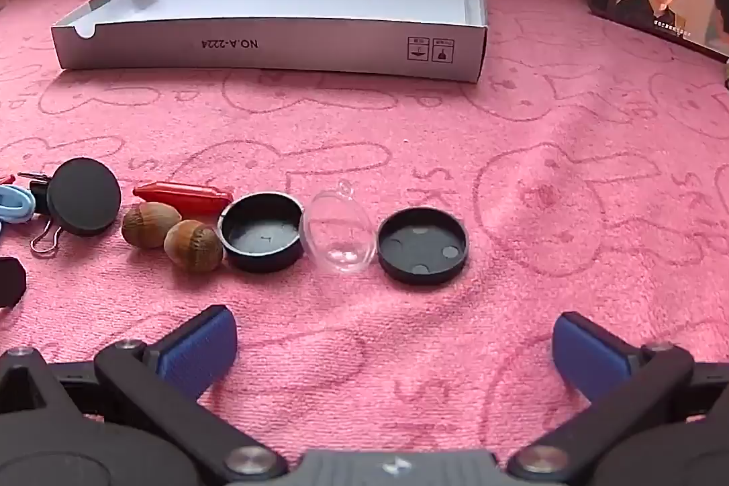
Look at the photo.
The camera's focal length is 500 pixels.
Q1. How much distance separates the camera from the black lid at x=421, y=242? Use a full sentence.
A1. Relative to the camera, the black lid at x=421, y=242 sits at a depth of 18.7 cm.

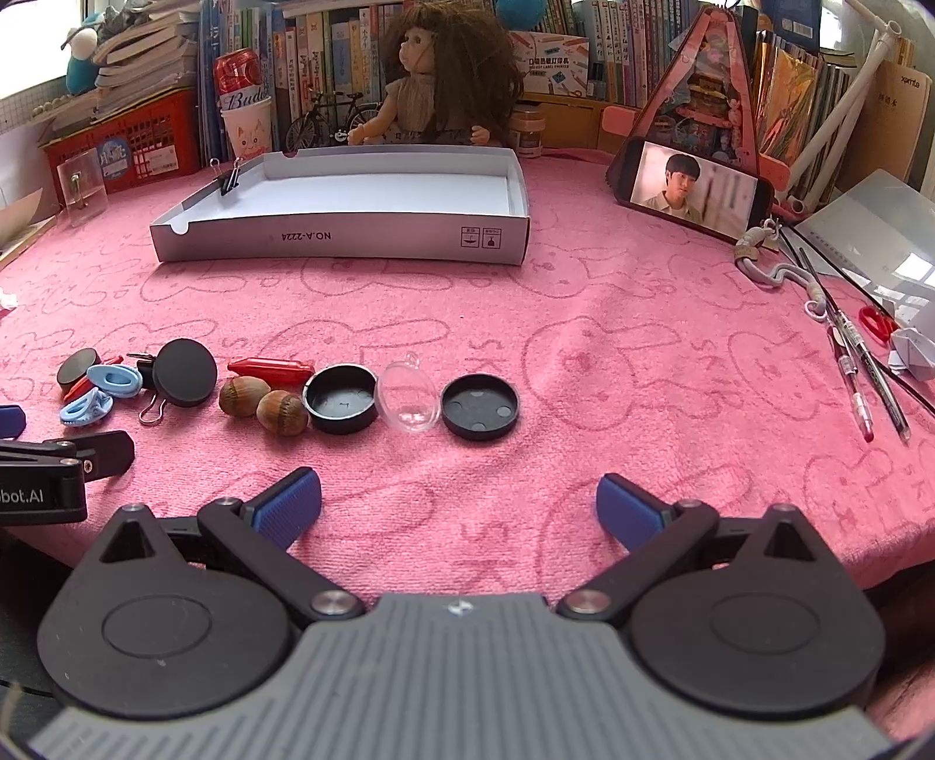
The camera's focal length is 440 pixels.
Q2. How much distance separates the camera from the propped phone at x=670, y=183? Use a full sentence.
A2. Relative to the camera, the propped phone at x=670, y=183 sits at a depth of 38.2 cm.

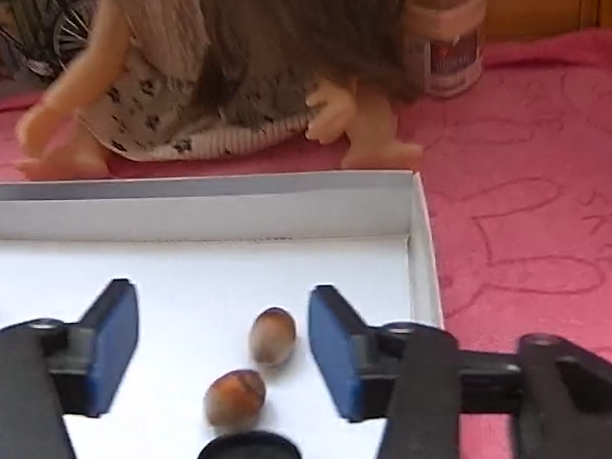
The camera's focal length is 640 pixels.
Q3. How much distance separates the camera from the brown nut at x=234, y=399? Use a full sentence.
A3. Relative to the camera, the brown nut at x=234, y=399 sits at a depth of 20.4 cm.

